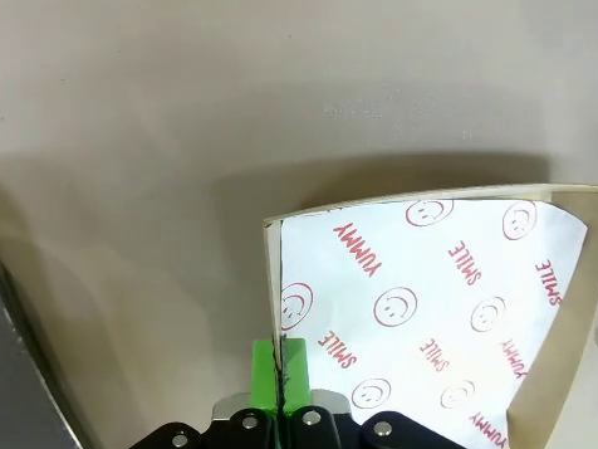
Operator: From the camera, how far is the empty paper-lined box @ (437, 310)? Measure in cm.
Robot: Roughly 16 centimetres from the viewpoint.
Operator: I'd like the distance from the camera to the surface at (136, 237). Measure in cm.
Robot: That's 15 centimetres.
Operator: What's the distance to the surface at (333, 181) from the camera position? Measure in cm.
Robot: Estimated at 16 centimetres.
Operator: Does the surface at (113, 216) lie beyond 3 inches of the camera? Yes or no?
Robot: yes
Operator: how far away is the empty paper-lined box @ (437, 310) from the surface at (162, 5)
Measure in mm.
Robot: About 143 millimetres, straight-line.
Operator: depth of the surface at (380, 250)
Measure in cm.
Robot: That's 15 centimetres.
